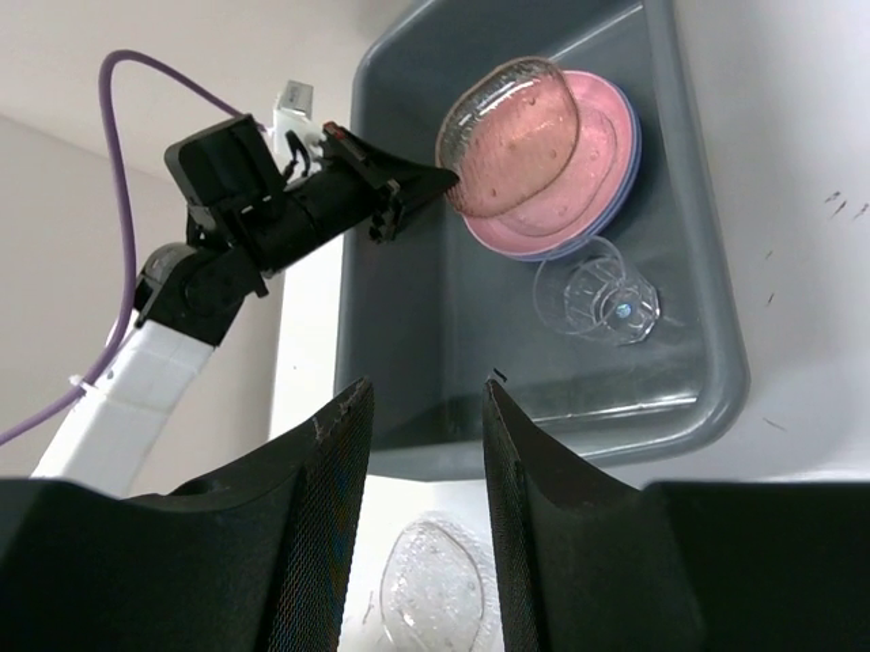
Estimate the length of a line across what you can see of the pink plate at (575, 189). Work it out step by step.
Real size ≈ 18.6 cm
Opposite edges: (505, 254), (619, 92)
Apparent size = √((619 - 505)² + (254 - 92)²) = 198 px
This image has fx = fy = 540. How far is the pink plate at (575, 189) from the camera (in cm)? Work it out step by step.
Distance = focal length × real size / apparent size = 540 × 18.6 / 198 = 50.7 cm
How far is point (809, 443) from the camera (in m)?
0.373
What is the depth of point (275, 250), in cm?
41.9
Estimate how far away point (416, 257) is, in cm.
63.1
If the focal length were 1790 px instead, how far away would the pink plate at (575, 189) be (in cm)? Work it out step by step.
Distance = focal length × real size / apparent size = 1790 × 18.6 / 198 = 168.2 cm
